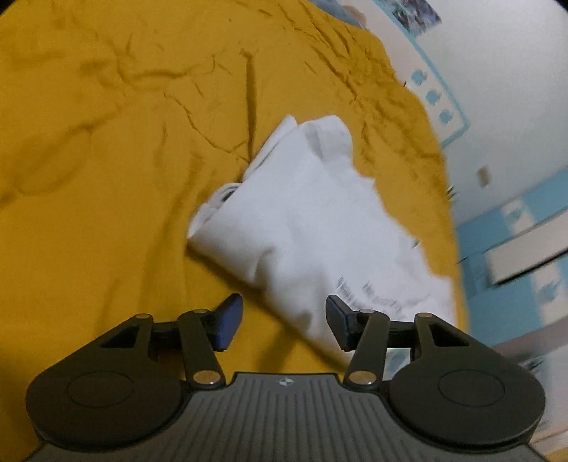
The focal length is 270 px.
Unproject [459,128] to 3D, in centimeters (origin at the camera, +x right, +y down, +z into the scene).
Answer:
(117.6, -73.4, 139.5)

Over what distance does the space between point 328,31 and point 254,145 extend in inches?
40.18

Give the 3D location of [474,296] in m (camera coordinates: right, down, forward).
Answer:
(1.200, 0.371, 1.340)

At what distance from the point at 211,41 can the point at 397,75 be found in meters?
1.517

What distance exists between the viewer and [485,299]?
125.7 cm

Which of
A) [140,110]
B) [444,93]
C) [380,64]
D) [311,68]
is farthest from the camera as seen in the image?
[444,93]

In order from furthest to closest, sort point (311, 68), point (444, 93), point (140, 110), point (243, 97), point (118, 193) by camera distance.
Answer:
point (444, 93) > point (311, 68) > point (243, 97) > point (140, 110) > point (118, 193)

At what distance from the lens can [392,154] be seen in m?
0.706

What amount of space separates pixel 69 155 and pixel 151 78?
138 millimetres

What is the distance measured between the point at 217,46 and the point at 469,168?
75.10 inches

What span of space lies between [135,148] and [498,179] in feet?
7.194

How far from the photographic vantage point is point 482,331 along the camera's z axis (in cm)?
114.5

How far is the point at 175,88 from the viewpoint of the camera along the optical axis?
0.711 feet

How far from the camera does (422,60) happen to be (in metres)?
1.225

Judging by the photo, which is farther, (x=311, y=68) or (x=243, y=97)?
(x=311, y=68)

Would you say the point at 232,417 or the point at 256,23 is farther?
the point at 256,23

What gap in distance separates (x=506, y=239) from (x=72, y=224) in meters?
2.071

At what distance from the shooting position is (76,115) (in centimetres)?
12.0

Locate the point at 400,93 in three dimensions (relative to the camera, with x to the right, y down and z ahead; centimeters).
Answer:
(57.8, -71.3, 109.1)

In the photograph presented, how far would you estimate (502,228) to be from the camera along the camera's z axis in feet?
4.736

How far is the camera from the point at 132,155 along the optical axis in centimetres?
14.8

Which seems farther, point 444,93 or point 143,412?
point 444,93

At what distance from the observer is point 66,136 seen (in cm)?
10.9
